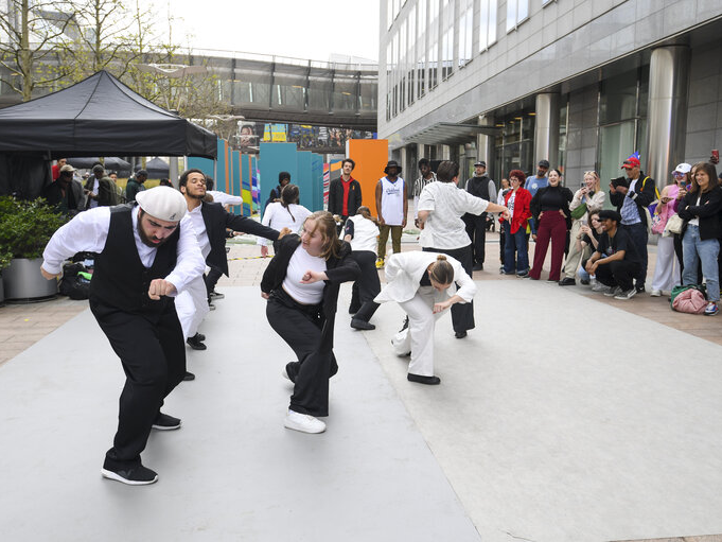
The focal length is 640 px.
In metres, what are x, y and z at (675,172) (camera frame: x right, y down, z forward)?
(4.51, -1.41, 9.04)

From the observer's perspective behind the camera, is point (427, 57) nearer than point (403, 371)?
No

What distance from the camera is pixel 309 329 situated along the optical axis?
4.34 m

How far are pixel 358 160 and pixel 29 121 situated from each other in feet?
32.2

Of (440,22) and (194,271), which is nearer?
(194,271)

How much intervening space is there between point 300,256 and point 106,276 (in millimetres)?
1383

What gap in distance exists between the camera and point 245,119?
47228 mm

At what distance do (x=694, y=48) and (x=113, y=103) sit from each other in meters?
12.6

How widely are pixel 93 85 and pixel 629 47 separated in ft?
38.4

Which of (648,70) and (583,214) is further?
(648,70)

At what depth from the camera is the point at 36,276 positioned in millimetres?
8629

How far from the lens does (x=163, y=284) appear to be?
322 centimetres

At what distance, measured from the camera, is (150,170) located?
34.3m

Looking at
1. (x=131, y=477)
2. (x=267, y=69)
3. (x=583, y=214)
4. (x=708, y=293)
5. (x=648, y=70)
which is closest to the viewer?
(x=131, y=477)

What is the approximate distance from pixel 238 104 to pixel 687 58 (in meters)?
38.5

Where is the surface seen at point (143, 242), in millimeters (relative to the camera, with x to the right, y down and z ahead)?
(-1145, -151, 3373)

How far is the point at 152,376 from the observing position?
11.1 ft

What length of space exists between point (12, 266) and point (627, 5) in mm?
13934

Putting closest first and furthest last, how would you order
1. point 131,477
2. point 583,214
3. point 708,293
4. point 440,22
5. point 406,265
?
1. point 131,477
2. point 406,265
3. point 708,293
4. point 583,214
5. point 440,22

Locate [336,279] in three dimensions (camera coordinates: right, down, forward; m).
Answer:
(-0.16, 0.06, 4.21)

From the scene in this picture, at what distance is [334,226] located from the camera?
14.0 feet

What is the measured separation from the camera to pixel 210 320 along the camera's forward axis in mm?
7567

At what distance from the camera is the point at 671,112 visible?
13.9 metres
